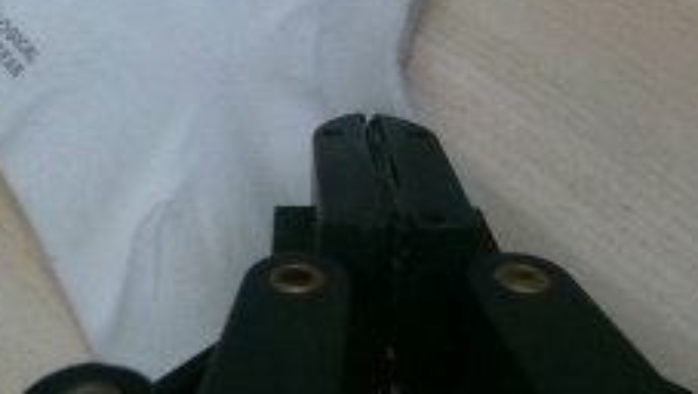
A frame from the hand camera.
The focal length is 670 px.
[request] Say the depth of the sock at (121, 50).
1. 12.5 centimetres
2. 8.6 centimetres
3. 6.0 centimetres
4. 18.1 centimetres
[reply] 1
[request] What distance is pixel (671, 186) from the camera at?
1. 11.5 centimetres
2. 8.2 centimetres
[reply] 1
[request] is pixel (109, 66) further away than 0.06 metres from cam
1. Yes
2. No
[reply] 1
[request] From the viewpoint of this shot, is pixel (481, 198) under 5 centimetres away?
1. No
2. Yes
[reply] 1
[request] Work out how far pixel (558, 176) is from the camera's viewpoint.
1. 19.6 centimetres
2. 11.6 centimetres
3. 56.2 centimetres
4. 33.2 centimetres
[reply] 2
